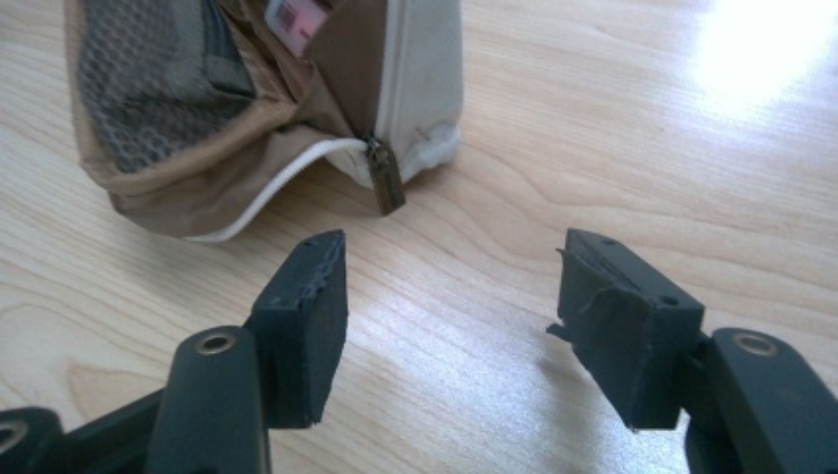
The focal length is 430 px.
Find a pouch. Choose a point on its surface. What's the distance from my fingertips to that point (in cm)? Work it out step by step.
Where the fingertips would meet: pixel (451, 269), depth ≈ 11.2 cm
Pouch: pixel (210, 113), depth ≈ 10.9 cm
Forward = object depth - fingertip depth = 10.9 - 11.2 = -0.3 cm
Right of the fingertips ≈ -6.2 cm
Down from the fingertips ≈ -4.0 cm
Straight-line distance = √(forward² + right² + down²) = √((-0.3)² + (-6.2)² + (-4.0)²) = 7.4 cm
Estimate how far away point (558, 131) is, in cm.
16.4
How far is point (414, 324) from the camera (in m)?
0.125
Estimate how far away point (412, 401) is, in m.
0.113
